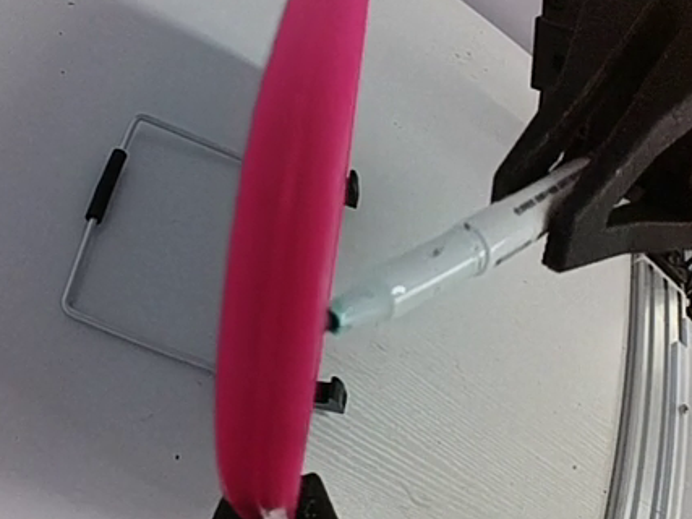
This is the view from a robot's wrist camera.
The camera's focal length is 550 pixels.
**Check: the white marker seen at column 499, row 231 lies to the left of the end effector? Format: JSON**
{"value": false}

